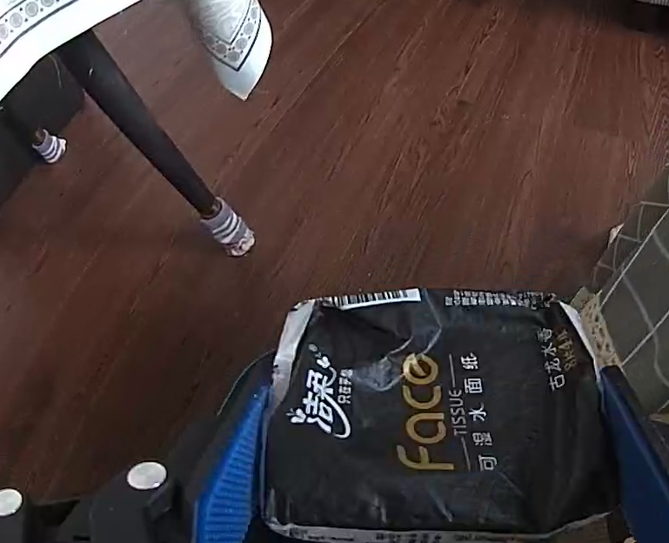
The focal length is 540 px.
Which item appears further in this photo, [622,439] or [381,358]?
[381,358]

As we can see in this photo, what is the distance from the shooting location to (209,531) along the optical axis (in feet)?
0.25

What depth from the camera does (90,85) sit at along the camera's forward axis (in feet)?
1.60

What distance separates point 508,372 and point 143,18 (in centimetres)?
147.2

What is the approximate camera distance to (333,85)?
948 mm

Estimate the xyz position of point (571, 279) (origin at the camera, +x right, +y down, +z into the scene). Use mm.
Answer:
(308, 14, 650)

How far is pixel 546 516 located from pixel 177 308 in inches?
27.56

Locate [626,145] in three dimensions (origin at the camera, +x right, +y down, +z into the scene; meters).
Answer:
(0.469, -0.203, 0.756)

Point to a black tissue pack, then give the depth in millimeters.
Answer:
[432,423], 102 millimeters

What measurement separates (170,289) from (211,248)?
8.7 cm

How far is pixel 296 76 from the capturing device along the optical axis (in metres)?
0.98

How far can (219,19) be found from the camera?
0.44 meters

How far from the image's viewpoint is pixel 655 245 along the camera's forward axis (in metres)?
0.23

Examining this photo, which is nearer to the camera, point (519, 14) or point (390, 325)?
point (390, 325)

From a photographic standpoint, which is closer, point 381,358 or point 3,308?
point 381,358

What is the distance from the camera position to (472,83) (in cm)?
89.2

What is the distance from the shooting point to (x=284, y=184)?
826mm

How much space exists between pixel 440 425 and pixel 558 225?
67.0 centimetres
